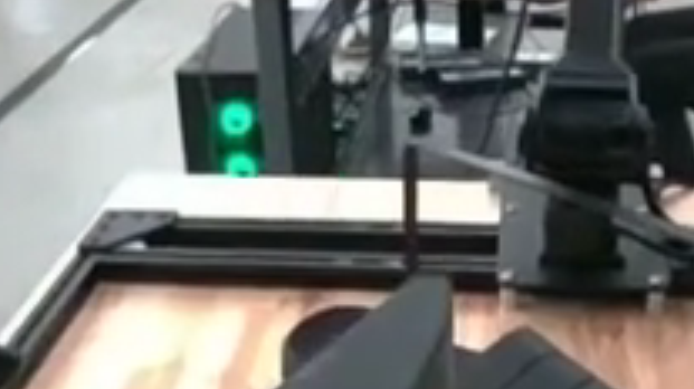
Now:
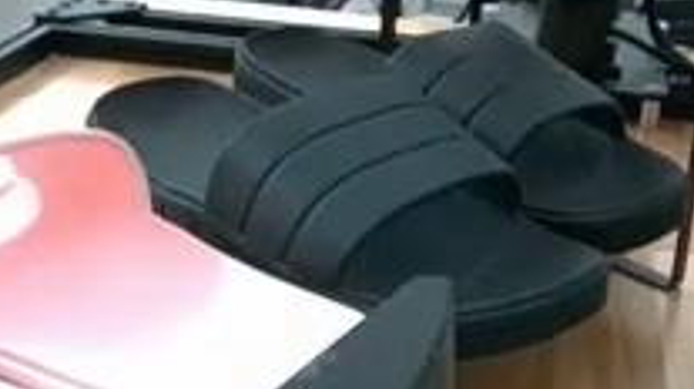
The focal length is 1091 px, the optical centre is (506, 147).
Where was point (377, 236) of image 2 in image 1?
out of view
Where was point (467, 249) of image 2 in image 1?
out of view
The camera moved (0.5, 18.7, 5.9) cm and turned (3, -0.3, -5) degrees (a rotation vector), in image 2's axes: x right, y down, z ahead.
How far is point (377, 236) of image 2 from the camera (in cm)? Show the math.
In image 1: out of view, so can't triangulate
Estimated depth ≈ 35.6 cm
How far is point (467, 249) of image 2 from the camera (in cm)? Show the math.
In image 1: out of view, so can't triangulate
Estimated depth ≈ 37.2 cm
